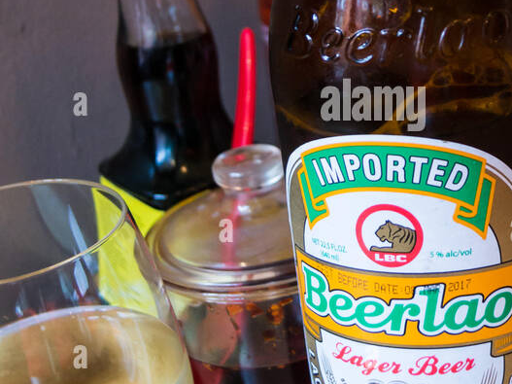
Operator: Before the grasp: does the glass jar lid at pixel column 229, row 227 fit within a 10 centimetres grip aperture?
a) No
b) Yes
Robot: b)
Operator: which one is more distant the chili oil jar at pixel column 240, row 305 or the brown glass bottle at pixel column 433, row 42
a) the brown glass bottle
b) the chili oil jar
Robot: b)
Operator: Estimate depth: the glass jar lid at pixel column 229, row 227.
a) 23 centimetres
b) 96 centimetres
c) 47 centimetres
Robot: c)
